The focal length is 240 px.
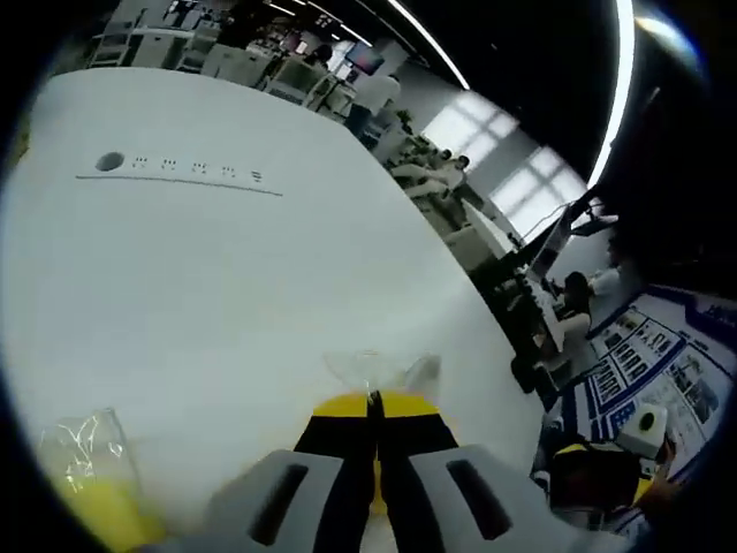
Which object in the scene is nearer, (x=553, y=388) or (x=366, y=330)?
(x=366, y=330)

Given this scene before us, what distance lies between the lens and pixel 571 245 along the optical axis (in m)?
3.219

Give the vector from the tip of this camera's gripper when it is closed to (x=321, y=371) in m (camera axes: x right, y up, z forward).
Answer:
(-0.040, -0.027, 0.063)

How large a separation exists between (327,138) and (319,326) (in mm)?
586

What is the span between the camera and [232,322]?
16.2 centimetres

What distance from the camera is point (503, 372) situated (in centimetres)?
39.8

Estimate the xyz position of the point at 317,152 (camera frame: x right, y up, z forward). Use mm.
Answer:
(-123, 276, 480)

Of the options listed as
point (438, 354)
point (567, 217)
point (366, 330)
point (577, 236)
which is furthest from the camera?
point (577, 236)

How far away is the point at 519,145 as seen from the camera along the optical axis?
365.3 cm

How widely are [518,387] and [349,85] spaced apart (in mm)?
3738

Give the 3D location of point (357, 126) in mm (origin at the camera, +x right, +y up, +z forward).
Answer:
(-204, 1983, 2758)

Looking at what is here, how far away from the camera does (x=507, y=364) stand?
430 mm

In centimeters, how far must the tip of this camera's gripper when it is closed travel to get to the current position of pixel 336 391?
7.8

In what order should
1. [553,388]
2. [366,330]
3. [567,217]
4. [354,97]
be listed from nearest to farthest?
[366,330] < [567,217] < [553,388] < [354,97]

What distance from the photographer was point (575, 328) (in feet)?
3.566

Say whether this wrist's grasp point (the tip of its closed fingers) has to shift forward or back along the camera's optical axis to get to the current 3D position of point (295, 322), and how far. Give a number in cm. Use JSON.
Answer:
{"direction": "forward", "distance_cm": 7.8}

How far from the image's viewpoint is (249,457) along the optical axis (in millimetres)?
108

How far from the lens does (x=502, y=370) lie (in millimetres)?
398

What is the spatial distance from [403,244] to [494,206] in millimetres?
4423

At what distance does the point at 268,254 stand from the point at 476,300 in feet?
1.487

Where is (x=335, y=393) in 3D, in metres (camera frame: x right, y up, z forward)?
(-0.030, -0.094, 0.182)

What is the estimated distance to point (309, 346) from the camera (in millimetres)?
196

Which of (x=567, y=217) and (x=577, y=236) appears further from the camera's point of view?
(x=577, y=236)

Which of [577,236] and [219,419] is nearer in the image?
[219,419]

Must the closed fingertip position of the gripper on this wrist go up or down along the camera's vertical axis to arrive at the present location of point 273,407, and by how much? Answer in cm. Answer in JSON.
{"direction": "down", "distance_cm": 4.0}

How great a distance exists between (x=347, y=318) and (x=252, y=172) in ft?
0.791

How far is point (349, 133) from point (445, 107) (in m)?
5.042
